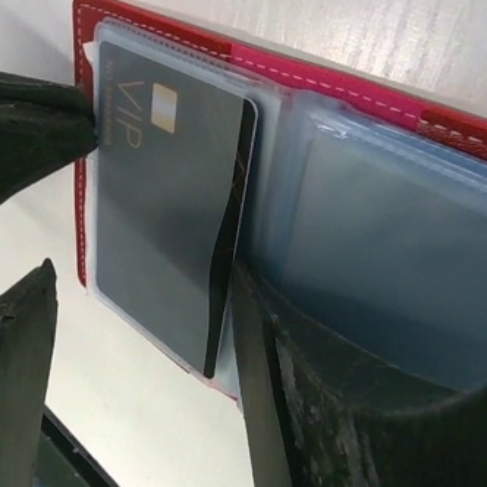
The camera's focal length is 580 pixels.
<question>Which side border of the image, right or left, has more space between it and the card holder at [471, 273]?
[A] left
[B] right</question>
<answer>[A]</answer>
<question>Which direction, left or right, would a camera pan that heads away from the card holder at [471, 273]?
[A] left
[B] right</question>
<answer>[A]</answer>
